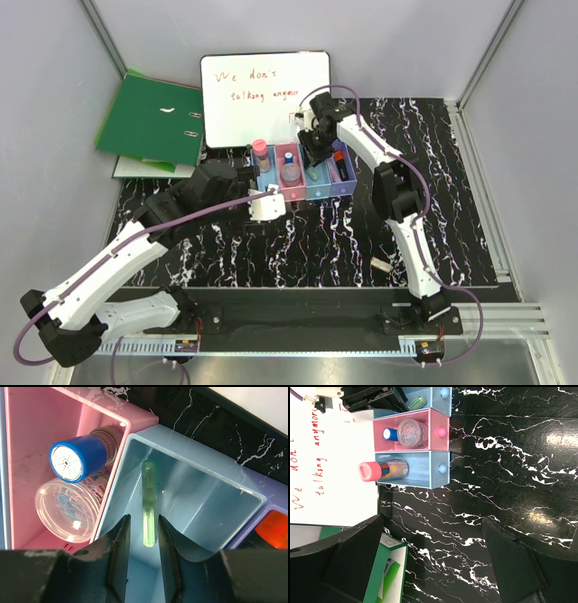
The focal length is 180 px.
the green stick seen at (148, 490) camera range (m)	0.158
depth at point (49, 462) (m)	0.113
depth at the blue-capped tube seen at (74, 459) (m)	0.106
